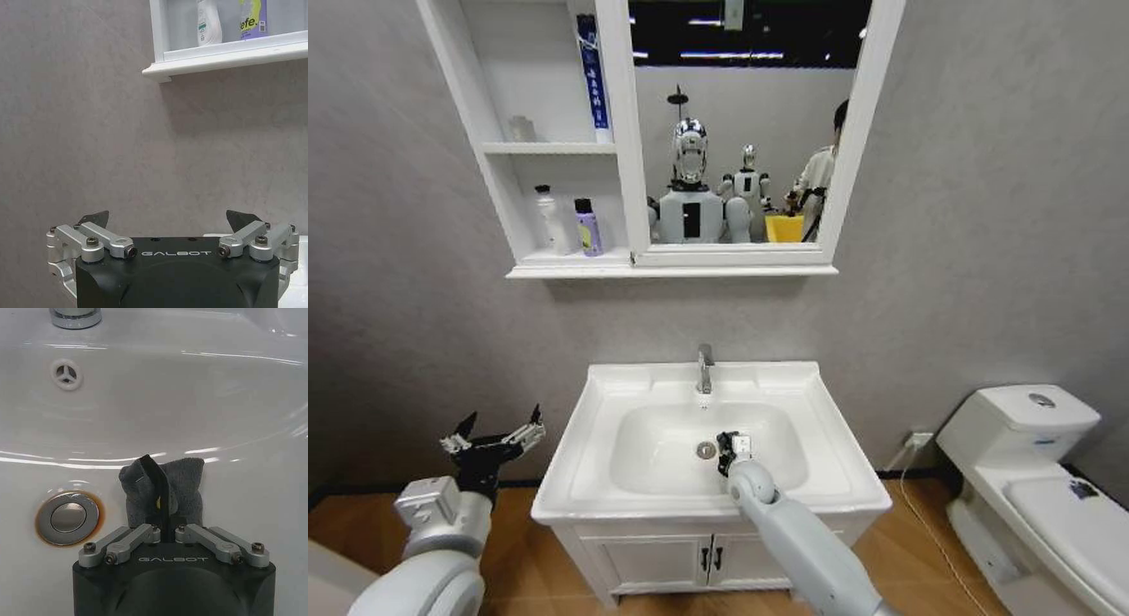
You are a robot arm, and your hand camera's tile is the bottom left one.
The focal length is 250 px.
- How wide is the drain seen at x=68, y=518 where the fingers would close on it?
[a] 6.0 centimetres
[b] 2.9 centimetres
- a
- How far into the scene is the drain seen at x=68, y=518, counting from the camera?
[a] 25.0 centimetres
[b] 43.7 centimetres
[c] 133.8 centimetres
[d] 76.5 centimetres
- a
